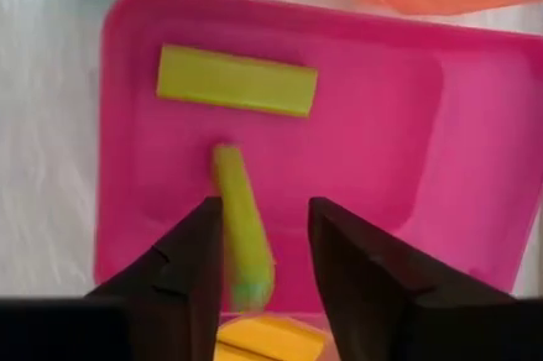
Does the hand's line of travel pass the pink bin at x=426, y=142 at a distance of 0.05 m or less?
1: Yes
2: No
2
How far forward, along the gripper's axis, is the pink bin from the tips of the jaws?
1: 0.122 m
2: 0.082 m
1
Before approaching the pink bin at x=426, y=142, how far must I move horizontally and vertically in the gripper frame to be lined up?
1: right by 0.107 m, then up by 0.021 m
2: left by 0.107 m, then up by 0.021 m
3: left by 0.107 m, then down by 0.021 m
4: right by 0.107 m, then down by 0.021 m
4
